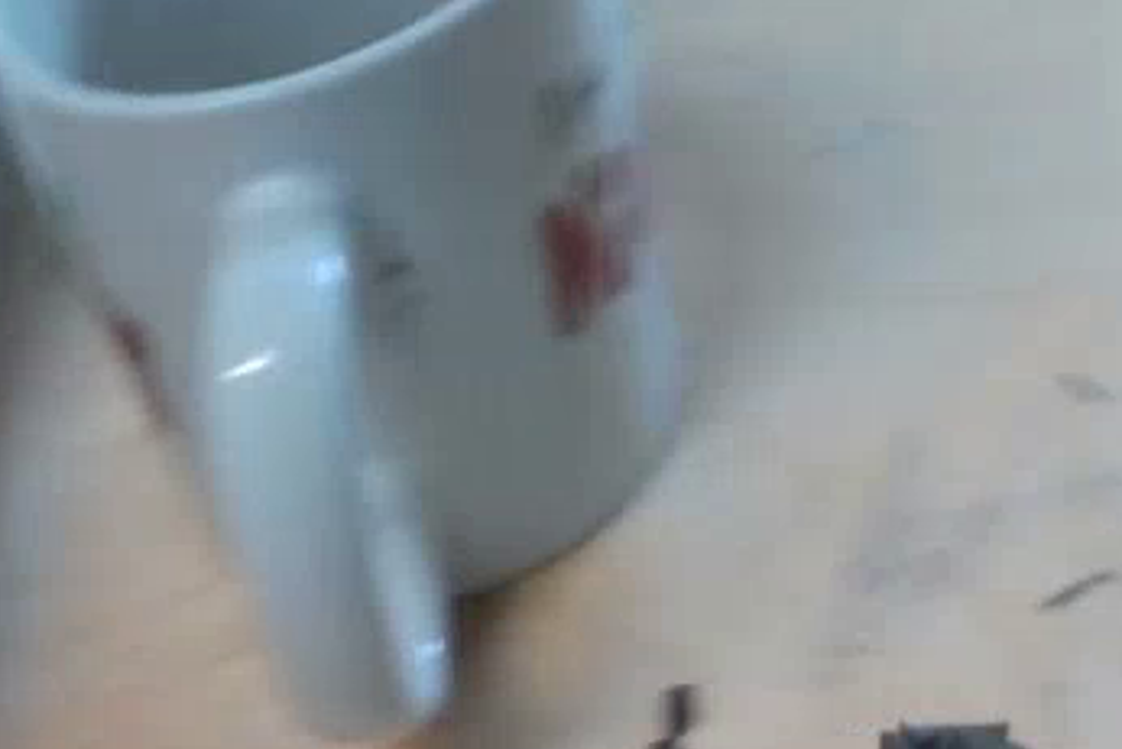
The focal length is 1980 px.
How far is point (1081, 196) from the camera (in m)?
0.315
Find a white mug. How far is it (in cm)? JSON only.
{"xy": [299, 27], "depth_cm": 30.0}
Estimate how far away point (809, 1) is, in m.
0.368
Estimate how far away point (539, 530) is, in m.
0.285
